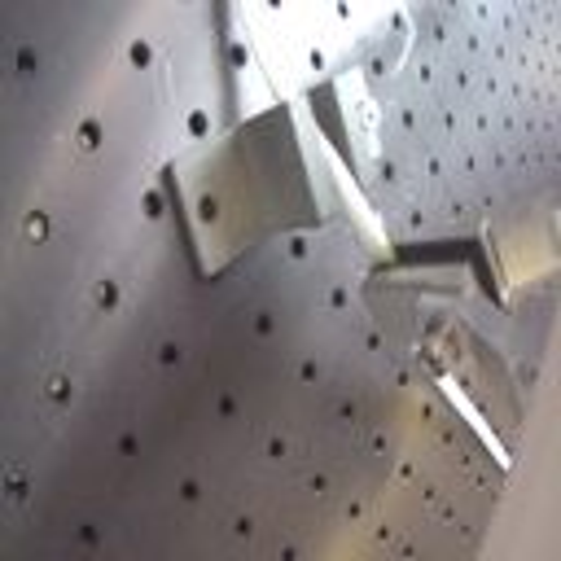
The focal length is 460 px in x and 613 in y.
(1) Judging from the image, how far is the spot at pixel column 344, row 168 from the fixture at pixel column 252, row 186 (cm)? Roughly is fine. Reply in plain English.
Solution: A string stretched from the spot at pixel column 344, row 168 to the fixture at pixel column 252, row 186 would measure 3 centimetres.
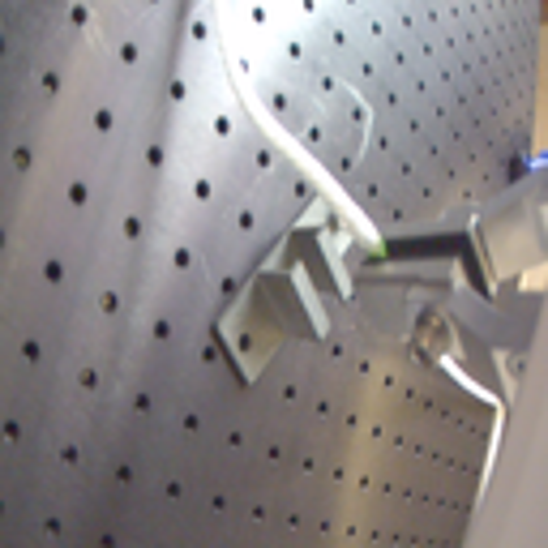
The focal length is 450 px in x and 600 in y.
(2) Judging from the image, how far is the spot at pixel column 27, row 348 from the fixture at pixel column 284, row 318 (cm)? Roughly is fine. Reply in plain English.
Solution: A string stretched from the spot at pixel column 27, row 348 to the fixture at pixel column 284, row 318 would measure 12 centimetres.
